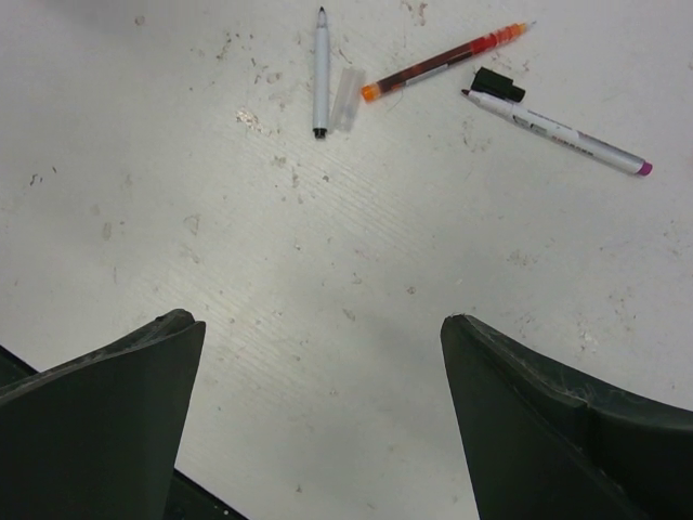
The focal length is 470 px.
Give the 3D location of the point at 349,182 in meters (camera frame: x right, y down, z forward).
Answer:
(0.002, -0.052, 0.317)

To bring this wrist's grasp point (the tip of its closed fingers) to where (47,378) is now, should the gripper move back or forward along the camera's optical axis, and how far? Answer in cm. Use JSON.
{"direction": "back", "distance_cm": 6.4}

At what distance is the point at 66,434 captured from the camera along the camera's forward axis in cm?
7.1

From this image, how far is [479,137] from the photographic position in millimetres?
318

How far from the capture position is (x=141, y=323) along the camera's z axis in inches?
12.46

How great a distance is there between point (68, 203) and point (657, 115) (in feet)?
1.32

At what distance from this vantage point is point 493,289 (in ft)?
1.05

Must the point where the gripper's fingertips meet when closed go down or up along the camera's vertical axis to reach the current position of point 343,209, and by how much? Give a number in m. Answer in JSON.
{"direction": "up", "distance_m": 0.052}

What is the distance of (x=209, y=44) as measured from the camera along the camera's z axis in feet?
1.03

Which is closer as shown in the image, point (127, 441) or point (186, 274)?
point (127, 441)

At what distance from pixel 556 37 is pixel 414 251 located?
6.77 inches

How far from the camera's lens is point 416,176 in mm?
317

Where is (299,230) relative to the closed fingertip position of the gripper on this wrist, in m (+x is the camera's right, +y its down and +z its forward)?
(-0.023, -0.038, 0.168)

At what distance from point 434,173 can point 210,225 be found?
0.508ft

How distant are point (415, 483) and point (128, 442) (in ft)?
0.89

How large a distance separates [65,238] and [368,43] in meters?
0.24

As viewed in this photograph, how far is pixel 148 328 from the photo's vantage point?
0.12m

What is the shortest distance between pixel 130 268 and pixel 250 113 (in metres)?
0.13

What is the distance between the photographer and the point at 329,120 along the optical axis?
12.40 inches

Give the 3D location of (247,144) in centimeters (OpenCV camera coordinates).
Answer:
(-6.7, -7.8, 31.5)

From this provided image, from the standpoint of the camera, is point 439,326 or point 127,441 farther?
point 439,326

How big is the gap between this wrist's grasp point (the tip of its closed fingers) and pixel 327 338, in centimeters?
17.3

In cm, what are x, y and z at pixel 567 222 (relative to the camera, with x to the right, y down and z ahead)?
(14.8, -2.5, 32.0)

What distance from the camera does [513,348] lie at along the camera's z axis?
0.11m
